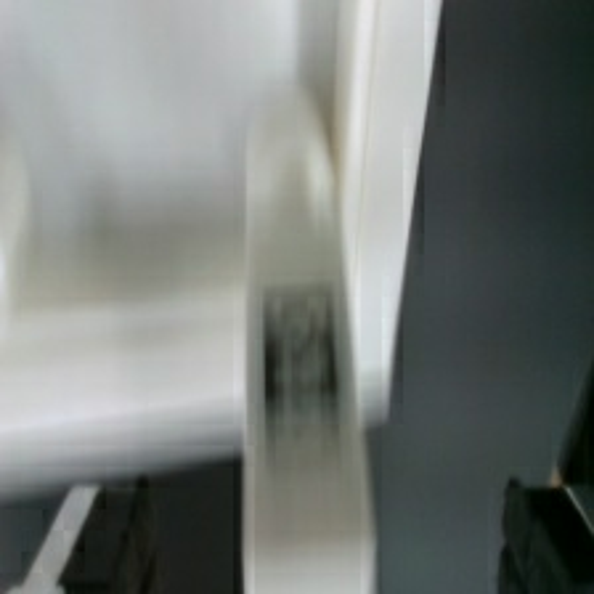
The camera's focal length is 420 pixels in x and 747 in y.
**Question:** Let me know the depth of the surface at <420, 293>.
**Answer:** 0.220 m

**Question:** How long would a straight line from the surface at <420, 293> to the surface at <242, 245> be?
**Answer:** 0.097 m

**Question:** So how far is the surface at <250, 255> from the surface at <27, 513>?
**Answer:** 0.196 m

